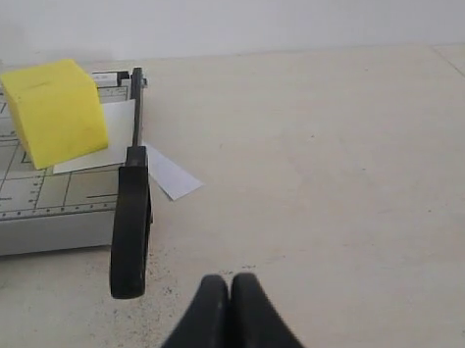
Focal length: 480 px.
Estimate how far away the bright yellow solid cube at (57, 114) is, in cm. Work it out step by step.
True span ≈ 8.2 cm
Opposite edges: (41, 64), (72, 157)
Apparent span = √((72 - 41)² + (157 - 64)²) = 98 px
Depth = focal length · true span / apparent span = 480 · 8.2 / 98 = 40.2 cm
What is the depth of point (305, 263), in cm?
35.7
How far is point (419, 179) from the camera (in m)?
0.436
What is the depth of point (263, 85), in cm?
58.9
